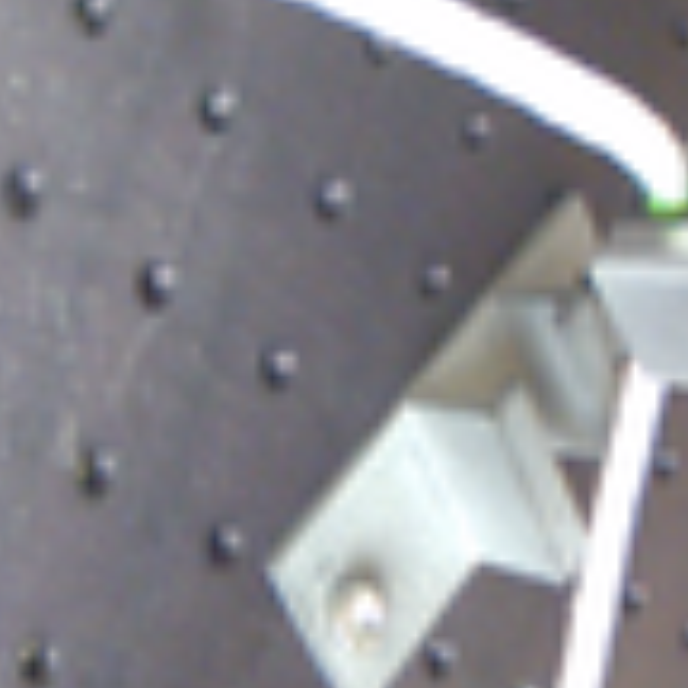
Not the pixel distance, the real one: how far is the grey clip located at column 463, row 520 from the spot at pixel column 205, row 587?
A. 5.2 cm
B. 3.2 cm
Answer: A
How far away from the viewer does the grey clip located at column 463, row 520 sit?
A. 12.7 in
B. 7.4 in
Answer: B
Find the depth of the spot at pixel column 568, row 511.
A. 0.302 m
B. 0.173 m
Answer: B
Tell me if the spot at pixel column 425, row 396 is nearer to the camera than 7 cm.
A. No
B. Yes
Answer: A
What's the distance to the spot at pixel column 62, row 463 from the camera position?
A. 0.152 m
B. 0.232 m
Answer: A
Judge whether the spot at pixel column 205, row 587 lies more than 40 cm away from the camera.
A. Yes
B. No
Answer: B
